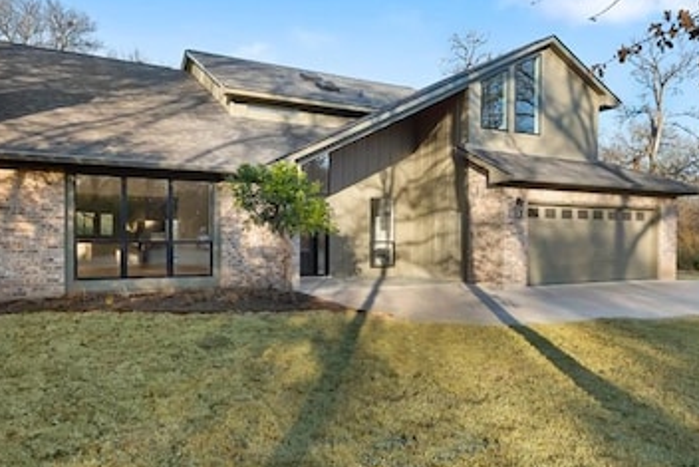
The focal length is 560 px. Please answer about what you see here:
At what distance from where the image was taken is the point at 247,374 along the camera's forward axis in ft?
19.4

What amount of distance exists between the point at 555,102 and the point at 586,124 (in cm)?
150

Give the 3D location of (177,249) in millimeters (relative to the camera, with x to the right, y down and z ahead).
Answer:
(-3478, 343, 11255)

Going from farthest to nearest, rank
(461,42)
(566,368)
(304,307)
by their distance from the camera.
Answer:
(461,42)
(304,307)
(566,368)

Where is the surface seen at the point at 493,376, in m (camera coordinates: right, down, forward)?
(1.55, 1.56, 6.02)

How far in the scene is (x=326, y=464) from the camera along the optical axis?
12.5 ft

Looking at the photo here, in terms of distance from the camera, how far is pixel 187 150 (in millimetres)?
11497

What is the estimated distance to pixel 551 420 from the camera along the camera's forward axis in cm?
475

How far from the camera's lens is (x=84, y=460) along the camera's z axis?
3809 mm

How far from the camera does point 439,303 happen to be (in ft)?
35.7

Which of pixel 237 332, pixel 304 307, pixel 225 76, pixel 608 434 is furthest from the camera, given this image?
pixel 225 76

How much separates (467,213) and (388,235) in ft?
7.73

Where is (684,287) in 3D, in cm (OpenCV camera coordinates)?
(858, 141, 1448)

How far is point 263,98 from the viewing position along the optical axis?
48.1ft

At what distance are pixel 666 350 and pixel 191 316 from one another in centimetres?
668

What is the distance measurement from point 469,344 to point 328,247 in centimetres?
774

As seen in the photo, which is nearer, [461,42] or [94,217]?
[94,217]

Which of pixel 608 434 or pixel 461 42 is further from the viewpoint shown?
pixel 461 42

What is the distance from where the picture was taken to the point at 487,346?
24.0ft

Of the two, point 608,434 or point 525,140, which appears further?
point 525,140

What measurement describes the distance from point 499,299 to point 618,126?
2407 centimetres

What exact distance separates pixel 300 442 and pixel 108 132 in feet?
29.8

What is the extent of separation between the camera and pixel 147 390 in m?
5.35
